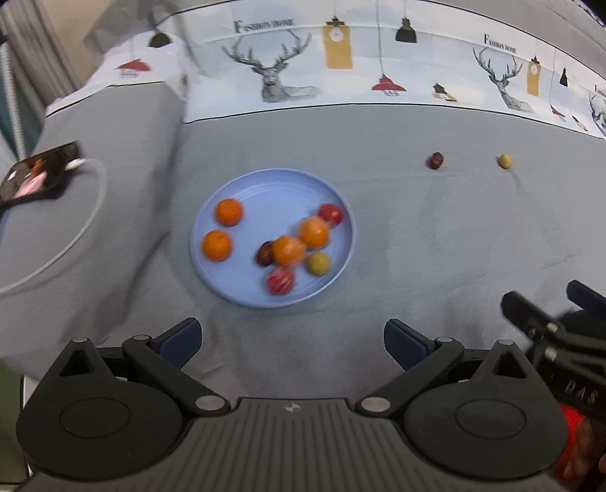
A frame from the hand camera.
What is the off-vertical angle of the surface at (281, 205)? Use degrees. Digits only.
86
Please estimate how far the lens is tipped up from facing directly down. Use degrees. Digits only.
30
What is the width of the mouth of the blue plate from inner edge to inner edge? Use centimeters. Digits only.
18.7
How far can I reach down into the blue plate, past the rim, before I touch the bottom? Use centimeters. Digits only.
2.0
